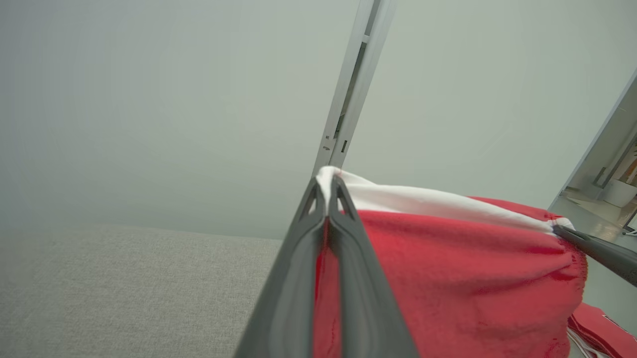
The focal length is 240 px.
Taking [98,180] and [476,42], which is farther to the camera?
[476,42]

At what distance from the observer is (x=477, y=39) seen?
600mm

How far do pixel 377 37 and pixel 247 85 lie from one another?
311 millimetres

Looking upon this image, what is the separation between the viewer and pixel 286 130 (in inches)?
23.46

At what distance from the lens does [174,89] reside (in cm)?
50.4

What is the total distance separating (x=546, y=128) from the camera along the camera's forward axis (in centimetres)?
77.9

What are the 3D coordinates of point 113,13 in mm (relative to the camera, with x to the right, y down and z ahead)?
(-379, -291, 423)

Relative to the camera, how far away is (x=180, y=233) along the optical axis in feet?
1.270

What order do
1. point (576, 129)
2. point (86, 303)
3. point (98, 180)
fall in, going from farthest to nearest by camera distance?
point (576, 129), point (98, 180), point (86, 303)

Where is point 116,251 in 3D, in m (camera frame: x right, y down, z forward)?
(-0.269, 0.107, 0.312)

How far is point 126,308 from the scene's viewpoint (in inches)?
9.65

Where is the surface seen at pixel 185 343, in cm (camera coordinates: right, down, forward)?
(-13.1, 17.0, 23.0)

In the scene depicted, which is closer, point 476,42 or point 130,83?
point 130,83

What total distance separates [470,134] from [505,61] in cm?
21.0

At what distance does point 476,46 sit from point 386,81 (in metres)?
0.254

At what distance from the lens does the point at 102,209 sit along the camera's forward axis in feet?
1.874

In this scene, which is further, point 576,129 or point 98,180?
point 576,129

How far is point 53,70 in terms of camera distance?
17.20 inches

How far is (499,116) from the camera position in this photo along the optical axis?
0.716 m

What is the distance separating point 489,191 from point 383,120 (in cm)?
51.2

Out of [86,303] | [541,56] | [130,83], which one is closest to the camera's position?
[86,303]

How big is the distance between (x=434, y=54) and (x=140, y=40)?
0.647 m

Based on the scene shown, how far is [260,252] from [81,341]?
0.218m
